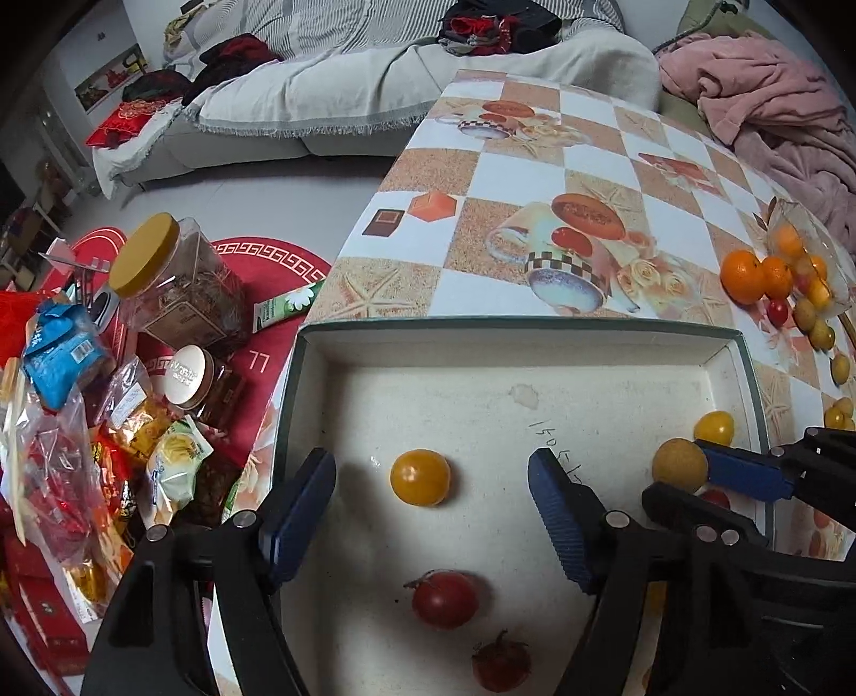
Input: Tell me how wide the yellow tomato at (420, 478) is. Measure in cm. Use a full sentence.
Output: The yellow tomato at (420, 478) is approximately 2 centimetres in width.
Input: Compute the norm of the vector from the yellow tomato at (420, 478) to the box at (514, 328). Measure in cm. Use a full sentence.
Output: The distance of the yellow tomato at (420, 478) from the box at (514, 328) is about 6 centimetres.
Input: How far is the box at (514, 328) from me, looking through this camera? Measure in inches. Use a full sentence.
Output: The box at (514, 328) has a depth from the camera of 5 inches.
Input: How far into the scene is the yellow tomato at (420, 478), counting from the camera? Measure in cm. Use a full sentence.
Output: The camera sees the yellow tomato at (420, 478) at a depth of 11 centimetres.
